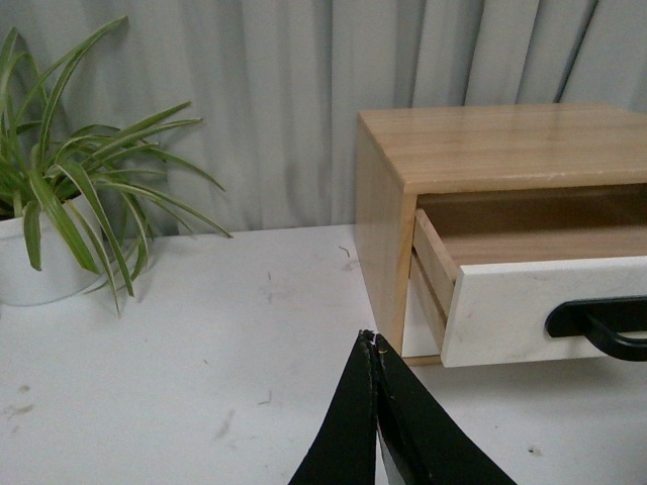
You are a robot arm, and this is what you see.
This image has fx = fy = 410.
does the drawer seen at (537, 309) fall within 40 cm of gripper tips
Yep
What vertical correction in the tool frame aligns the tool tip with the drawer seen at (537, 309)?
9.5 cm down
